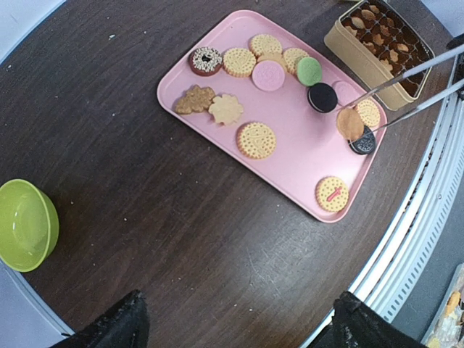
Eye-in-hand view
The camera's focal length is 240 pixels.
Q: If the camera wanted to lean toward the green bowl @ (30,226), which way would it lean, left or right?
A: Left
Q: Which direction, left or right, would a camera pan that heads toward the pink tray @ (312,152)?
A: Right
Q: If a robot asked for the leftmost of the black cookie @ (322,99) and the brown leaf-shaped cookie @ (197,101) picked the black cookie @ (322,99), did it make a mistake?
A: Yes
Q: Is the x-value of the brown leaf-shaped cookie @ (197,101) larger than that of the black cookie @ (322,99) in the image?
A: No
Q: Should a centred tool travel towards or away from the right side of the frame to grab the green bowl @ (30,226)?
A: Away from
